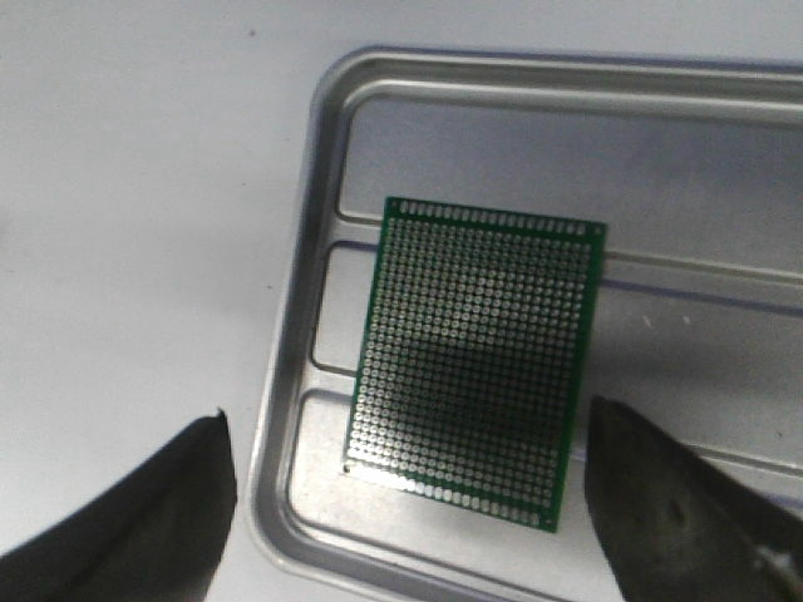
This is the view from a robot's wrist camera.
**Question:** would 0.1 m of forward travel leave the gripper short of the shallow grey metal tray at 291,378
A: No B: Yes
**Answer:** A

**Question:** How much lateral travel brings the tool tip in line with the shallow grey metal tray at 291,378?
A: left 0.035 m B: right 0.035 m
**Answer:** A

